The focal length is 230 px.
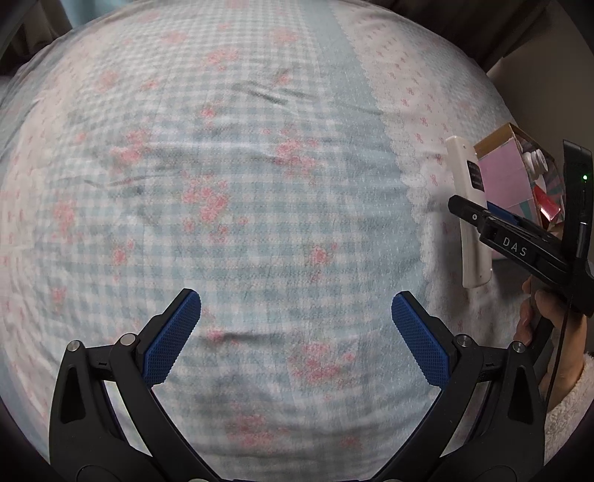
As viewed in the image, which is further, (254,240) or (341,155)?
(341,155)

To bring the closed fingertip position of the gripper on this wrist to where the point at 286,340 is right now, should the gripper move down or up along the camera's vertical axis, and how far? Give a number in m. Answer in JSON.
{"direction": "down", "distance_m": 0.055}

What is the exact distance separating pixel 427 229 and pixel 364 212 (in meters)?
0.082

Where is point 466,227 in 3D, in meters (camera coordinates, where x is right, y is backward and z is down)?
(0.167, -0.181, 0.001)

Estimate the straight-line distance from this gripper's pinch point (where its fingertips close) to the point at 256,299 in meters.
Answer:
0.055

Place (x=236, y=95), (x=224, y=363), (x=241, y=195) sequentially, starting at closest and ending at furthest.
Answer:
(x=224, y=363) < (x=241, y=195) < (x=236, y=95)

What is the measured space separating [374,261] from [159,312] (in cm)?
18.9

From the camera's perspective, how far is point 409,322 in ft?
0.291

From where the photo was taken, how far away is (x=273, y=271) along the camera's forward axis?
17.8 centimetres

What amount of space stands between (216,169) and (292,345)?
16.1 centimetres

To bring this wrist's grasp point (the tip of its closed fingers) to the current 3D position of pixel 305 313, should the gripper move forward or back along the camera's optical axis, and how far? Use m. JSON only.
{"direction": "forward", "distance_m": 0.044}

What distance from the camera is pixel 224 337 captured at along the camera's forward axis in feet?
0.508

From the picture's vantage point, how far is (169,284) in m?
0.157

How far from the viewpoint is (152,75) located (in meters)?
0.196

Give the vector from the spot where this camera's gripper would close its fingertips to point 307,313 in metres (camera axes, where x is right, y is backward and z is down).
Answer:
(0.009, -0.044, 0.035)

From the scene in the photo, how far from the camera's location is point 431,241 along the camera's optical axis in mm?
219

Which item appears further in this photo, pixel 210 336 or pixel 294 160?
pixel 294 160

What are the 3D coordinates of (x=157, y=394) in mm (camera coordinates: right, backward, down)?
(-117, -125, 141)

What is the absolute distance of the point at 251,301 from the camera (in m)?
0.169

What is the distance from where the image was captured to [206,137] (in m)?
0.193

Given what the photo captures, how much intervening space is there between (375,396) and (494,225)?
186 mm

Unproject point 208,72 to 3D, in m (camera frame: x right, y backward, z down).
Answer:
(-0.106, -0.212, -0.184)

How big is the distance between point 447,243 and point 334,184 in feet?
0.503

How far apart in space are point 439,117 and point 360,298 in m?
0.301

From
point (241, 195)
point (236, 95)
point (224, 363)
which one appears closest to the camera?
point (224, 363)

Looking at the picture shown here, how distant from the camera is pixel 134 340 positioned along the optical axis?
0.205ft

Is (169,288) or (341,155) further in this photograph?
(341,155)
